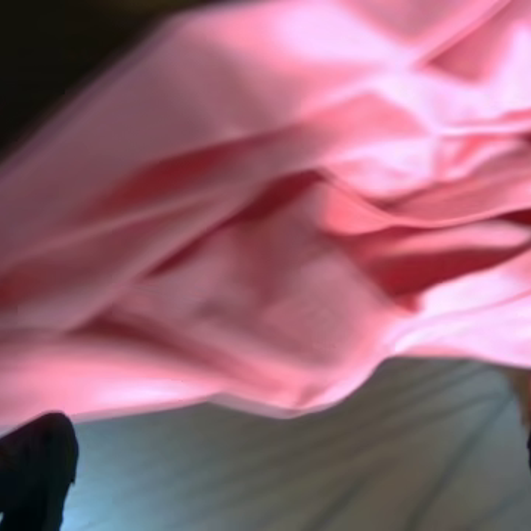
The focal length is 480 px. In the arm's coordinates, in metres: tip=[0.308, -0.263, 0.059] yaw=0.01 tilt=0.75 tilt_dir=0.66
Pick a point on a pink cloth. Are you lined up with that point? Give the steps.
Pink cloth: at (357, 182)
Going straight down, the gripper lands at: (173, 368)
Offset right in the picture ≈ 0.071 m
Offset up in the picture ≈ 0.062 m
Picture right, in the arm's axes = (cos(yaw), sin(yaw)) = (cos(0.01), sin(0.01)) = (1.000, 0.010)
Picture up, in the arm's axes = (-sin(yaw), cos(yaw)) = (-0.010, 1.000)
Move = offset right × picture right + offset up × picture up = 0.071 × (1.000, 0.010) + 0.062 × (-0.010, 1.000) = (0.070, 0.063) m
Target = tip + move = (0.308, -0.263) + (0.070, 0.063) = (0.378, -0.200) m
Length of the move = √(0.070² + 0.063²) = 0.094 m
Lined up (within 0.02 m)? 0.094 ≥ 0.02, so no
